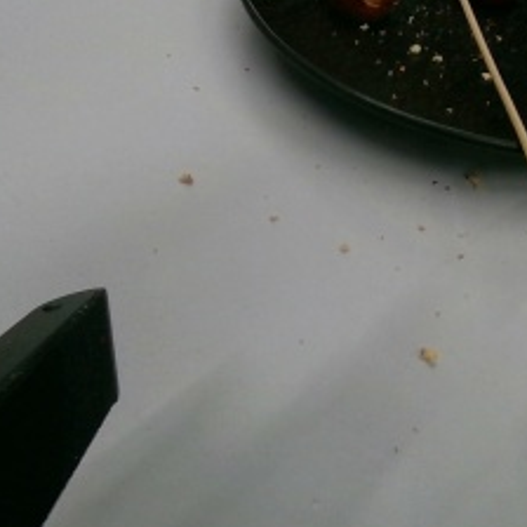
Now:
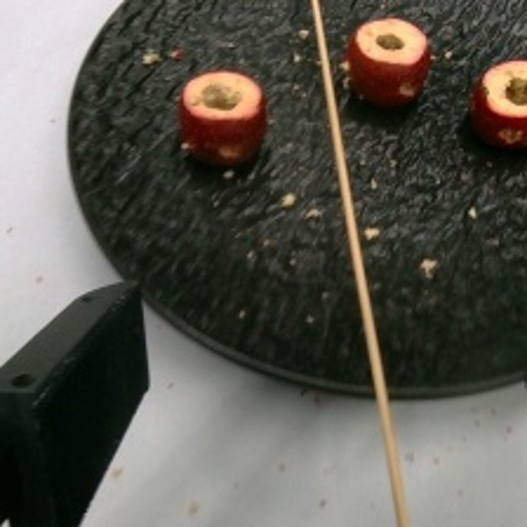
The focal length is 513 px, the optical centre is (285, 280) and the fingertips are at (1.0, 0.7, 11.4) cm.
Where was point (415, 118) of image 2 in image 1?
[515, 13]
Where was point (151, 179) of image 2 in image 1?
[302, 18]
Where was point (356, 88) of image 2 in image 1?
out of view
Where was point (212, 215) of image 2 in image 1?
[354, 47]
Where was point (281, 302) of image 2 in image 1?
[421, 99]
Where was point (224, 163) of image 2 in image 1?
[364, 13]
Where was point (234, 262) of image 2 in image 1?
[378, 74]
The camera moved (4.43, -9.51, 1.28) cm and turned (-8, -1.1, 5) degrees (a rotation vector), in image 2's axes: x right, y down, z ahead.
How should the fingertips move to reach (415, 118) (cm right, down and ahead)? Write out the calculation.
Same point in image 1: (515, 13)
Lens distortion: small
Without the rotation = (515, 13) rotated by (8, 1.1, -5) degrees = (519, -111)
Disparity in y = -111 - 118 = -229 px
Pixels from centre = -111 - 280 = -391 px
Depth = (focal length * move down - pixels from centre * move ahead) / disparity = (513 * (-9.51) - (-391) * 1.28) / (-229) = (-4878.63 - (-500.48)) / (-229) = -4378.15 / (-229) = 19.1 cm
Right of the camera = (x - centre x) * depth / focal length = (415 - 285) * 19.1 / 513 = 4.8 cm
Down from the camera = (y - centre y) * depth / focal length = (118 - 280) * 19.1 / 513 = -6.0 cm
Offset = (right, down, depth) - fingertips = (4.8, -6.0, 19.1) - (1.0, 0.7, 11.4) = (3.8, -6.7, 7.7) cm
Between the fingers? no
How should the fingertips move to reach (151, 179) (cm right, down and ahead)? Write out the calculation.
Same point in image 1: (302, 18)
Lens distortion: small
Without the rotation = (302, 18) rotated by (8, 1.1, -5) degrees = (286, -81)
Disparity in y = -81 - 179 = -260 px
Pixels from centre = -81 - 280 = -361 px
Depth = (focal length * move down - pixels from centre * move ahead) / disparity = (513 * (-9.51) - (-361) * 1.28) / (-260) = (-4878.63 - (-462.08)) / (-260) = -4416.55 / (-260) = 17.0 cm
Right of the camera = (x - centre x) * depth / focal length = (151 - 285) * 17.0 / 513 = -4.4 cm
Down from the camera = (y - centre y) * depth / focal length = (179 - 280) * 17.0 / 513 = -3.3 cm
Offset = (right, down, depth) - fingertips = (-4.4, -3.3, 17.0) - (1.0, 0.7, 11.4) = (-5.4, -4.0, 5.6) cm
Between the fingers? no
